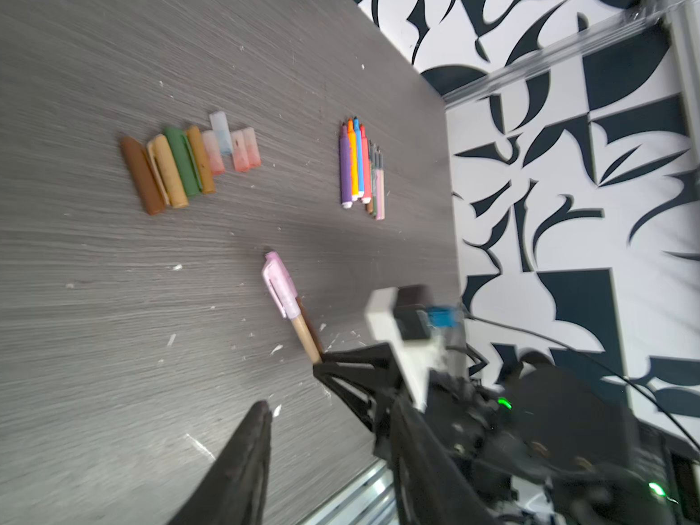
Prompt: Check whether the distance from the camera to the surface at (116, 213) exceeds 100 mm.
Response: yes

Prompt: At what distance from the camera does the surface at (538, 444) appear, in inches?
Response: about 7.6 in

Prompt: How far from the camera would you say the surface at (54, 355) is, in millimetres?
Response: about 191 mm

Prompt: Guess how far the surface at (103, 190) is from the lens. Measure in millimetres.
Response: about 216 mm

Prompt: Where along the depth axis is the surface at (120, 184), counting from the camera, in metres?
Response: about 0.225 m

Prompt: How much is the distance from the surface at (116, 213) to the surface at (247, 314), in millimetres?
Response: about 143 mm

